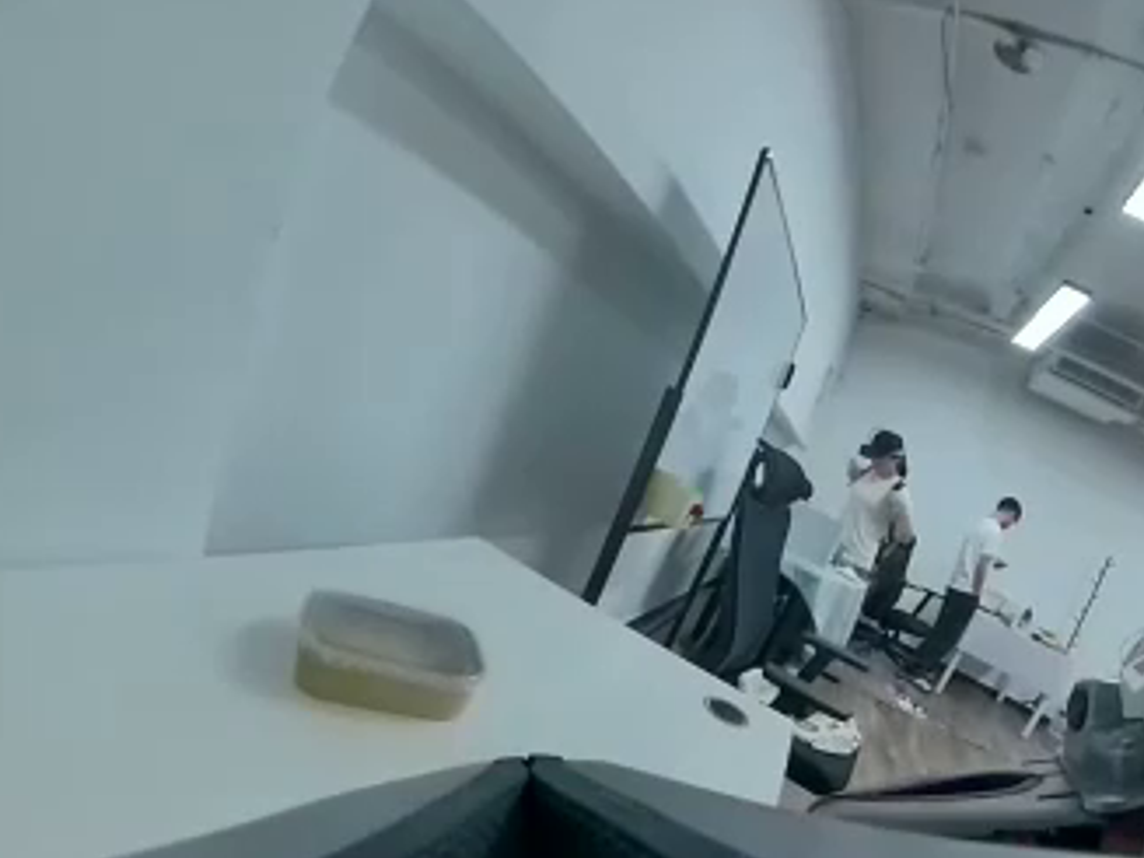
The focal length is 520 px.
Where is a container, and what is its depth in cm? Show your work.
Pixel: (390, 653)
Opposite edges: (297, 640), (482, 677)
Span in the image = sqrt((482 - 297)**2 + (677 - 640)**2) = 189 px
True span ~ 15.4 cm
Distance = focal length * true span / span in the image = 520 * 15.4 / 189 = 42.4 cm
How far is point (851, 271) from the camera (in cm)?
341.5
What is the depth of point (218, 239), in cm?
40.9
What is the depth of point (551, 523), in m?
1.530
